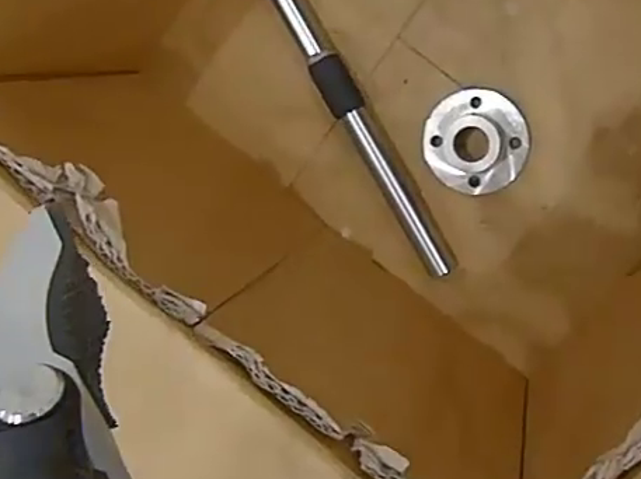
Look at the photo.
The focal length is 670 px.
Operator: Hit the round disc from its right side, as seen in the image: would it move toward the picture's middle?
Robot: yes
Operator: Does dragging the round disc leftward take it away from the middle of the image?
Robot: no
